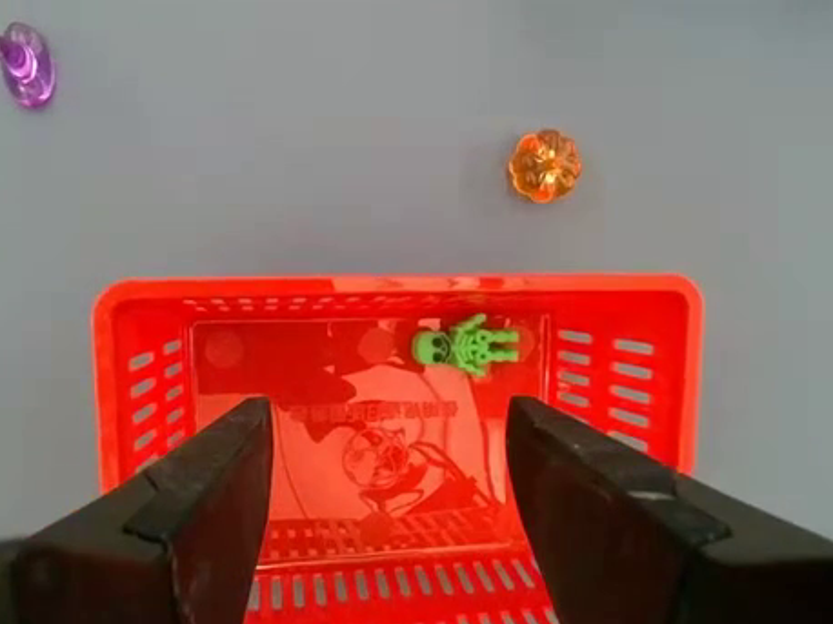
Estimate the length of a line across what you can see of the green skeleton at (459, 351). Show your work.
True size ≈ 3.3 cm
Endpoints: (421, 363), (517, 333)
Size in the image = √((517 − 421)² + (363 − 333)²) = 101 px
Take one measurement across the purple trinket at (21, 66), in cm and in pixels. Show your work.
True size ≈ 1.5 cm
Endpoints: (2, 74), (49, 56)
Size in the image = √((49 − 2)² + (74 − 56)²) = 50 px
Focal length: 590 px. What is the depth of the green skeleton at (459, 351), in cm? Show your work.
Distance = focal length × true size / size in the image = 590 × 3.3 / 101 = 19.3 cm
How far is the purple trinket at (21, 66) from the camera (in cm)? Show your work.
Distance = focal length × true size / size in the image = 590 × 1.5 / 50 = 17.7 cm
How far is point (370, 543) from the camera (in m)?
0.205
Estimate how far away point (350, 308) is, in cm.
17.4
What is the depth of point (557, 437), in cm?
8.8
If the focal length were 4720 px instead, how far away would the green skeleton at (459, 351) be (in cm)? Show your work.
Distance = focal length × true size / size in the image = 4720 × 3.3 / 101 = 154.2 cm
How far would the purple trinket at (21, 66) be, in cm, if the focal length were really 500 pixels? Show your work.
Distance = focal length × true size / size in the image = 500 × 1.5 / 50 = 15.0 cm
